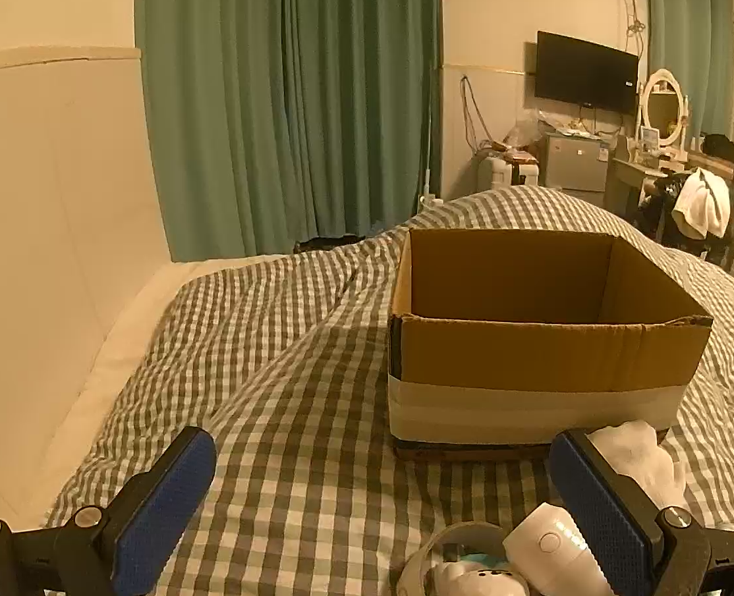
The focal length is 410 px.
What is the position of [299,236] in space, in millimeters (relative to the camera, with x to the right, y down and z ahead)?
(-419, -384, 2474)

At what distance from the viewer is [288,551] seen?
0.646ft

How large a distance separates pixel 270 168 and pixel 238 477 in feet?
6.02

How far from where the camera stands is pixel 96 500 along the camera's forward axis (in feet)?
1.13

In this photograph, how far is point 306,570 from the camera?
18.8 cm

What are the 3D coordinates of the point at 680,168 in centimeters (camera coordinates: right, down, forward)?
(195.0, -84.1, 189.0)

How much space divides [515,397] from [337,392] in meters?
0.14

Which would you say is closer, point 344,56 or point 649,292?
point 649,292

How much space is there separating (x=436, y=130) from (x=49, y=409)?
93.80 inches

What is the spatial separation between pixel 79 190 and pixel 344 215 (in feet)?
6.95

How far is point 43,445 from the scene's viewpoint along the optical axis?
439 mm

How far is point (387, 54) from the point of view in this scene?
7.018ft

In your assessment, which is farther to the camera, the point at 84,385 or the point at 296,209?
the point at 296,209

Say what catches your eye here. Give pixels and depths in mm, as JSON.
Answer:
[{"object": "checked bedspread", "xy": [292, 498], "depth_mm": 229}, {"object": "small white plush toy", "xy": [487, 593], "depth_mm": 155}]

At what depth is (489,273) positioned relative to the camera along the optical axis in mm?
397

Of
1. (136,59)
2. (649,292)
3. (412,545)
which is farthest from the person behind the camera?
(136,59)

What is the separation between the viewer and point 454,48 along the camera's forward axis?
6.818 ft

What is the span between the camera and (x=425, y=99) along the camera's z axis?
7.477ft
